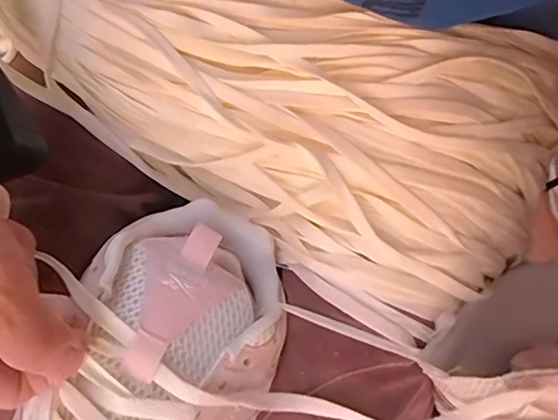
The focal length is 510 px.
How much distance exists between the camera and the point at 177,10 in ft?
0.861

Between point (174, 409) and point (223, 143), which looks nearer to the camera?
point (174, 409)

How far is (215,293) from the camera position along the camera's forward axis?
0.839 ft

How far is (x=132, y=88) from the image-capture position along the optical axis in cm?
27.3

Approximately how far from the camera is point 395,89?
0.277 metres

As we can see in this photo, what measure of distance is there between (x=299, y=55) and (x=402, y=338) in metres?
0.162

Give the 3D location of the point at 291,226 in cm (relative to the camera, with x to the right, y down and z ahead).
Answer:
(0.6, 0.8, 30.3)

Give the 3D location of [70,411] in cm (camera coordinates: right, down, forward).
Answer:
(-9.1, 8.6, 22.3)

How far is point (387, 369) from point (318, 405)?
0.042 m

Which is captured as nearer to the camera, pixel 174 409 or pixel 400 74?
pixel 174 409

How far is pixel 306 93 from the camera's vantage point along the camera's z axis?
282mm

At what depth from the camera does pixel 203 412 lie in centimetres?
23.7

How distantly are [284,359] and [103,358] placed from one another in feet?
0.312

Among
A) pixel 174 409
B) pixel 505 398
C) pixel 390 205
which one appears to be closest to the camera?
pixel 174 409

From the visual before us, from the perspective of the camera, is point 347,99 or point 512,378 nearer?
point 512,378

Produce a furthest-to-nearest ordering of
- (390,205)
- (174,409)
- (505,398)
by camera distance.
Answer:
1. (390,205)
2. (505,398)
3. (174,409)

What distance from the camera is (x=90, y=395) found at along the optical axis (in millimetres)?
225

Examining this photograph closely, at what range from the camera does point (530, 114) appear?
30.2 centimetres

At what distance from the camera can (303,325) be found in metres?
0.288

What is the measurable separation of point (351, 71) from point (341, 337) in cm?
14.3

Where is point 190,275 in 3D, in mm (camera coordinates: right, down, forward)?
(-44, 31, 252)

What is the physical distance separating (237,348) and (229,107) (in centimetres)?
12.5

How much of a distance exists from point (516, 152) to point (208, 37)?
0.594ft
